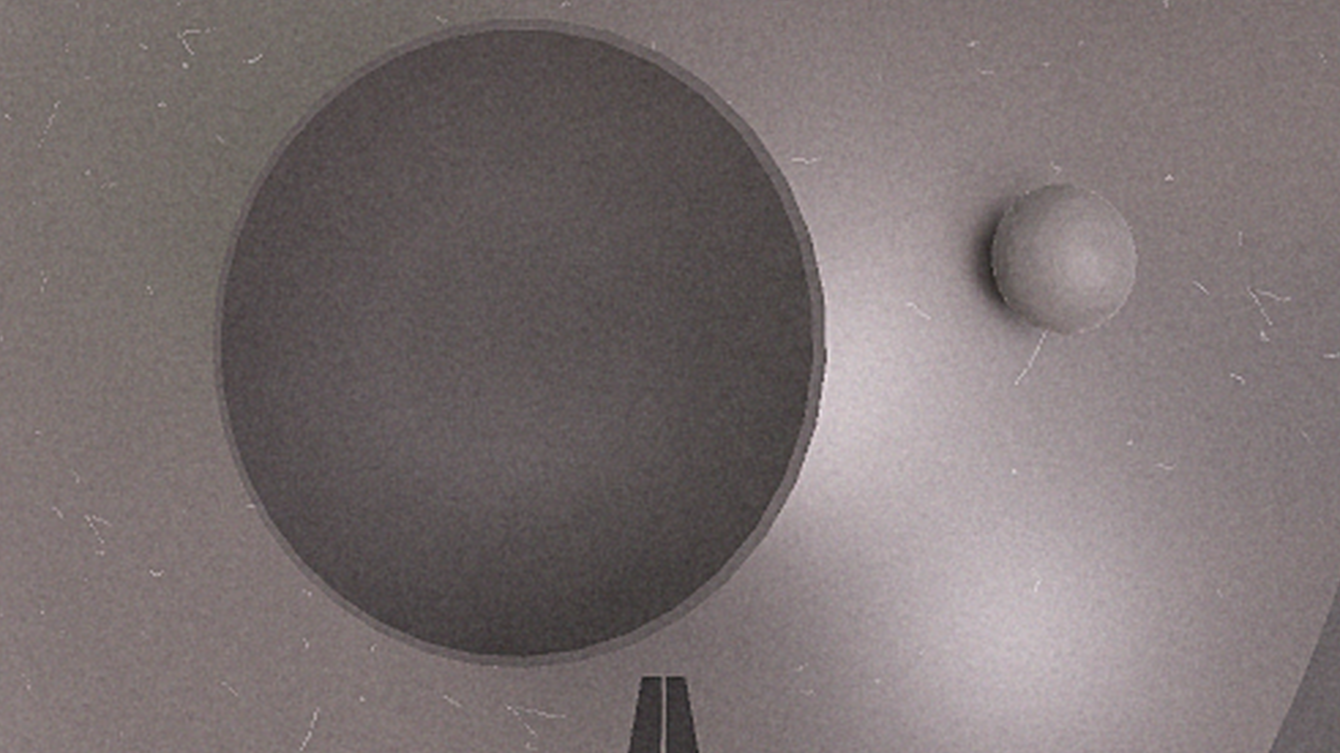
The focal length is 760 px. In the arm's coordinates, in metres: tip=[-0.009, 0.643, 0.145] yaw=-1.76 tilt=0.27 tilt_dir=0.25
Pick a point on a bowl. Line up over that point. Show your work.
Bowl: at (519, 342)
Where the gripper would land: (698, 562)
Gap right in the picture ≈ -0.053 m
Gap up in the picture ≈ 0.052 m
Picture right, in the arm's axes = (cos(yaw), sin(yaw)) = (cos(-1.76), sin(-1.76)) = (-0.188, -0.982)
Picture up, in the arm's axes = (-sin(yaw), cos(yaw)) = (0.982, -0.188)
Move = gap right * picture right + gap up * picture up = -0.053 * (-0.188, -0.982) + 0.052 * (0.982, -0.188) = (0.061, 0.042) m
Target = tip + move = (-0.009, 0.643) + (0.061, 0.042) = (0.052, 0.685) m
Distance to move = sqrt(0.061^2 + 0.042^2) = 0.074 m
Lined up already (within 0.02 m)? 0.074 >= 0.02, so no
